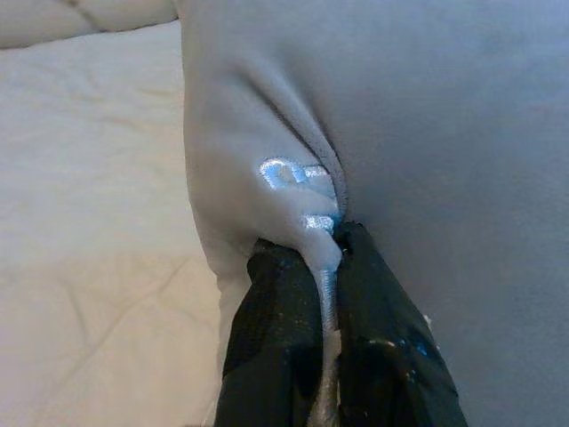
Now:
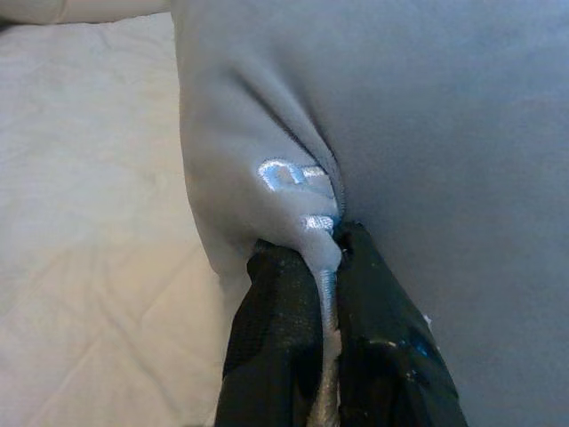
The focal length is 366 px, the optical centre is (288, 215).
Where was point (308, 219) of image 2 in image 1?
moved
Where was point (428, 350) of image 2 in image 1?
on the gripper
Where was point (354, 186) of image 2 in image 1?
moved
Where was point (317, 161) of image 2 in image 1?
moved
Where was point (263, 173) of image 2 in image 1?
moved
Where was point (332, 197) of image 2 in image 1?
moved
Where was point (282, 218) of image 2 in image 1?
moved
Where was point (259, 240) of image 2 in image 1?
on the gripper
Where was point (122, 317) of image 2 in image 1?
out of view
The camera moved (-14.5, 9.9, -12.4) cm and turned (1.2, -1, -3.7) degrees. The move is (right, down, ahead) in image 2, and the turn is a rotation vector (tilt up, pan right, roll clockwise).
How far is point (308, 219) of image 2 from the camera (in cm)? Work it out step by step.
In image 1: it moved, so can't triangulate
Estimated depth ~ 7.8 cm
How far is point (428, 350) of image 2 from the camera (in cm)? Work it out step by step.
In image 1: it moves with the camera, so can't triangulate
Estimated depth ~ 6.1 cm
